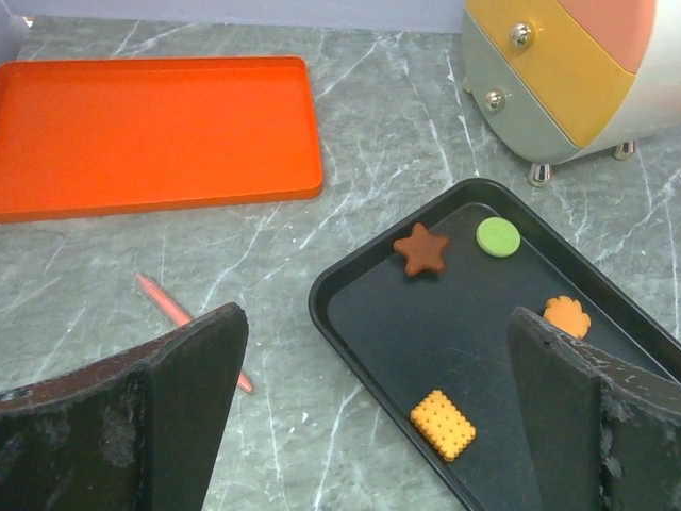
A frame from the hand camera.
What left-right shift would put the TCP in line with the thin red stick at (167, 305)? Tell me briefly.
For the thin red stick at (167, 305): 7.3 inches to the left.
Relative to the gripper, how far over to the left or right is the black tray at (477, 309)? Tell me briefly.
That's 3.2 inches to the right.
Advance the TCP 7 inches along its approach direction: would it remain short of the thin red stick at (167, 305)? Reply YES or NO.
NO
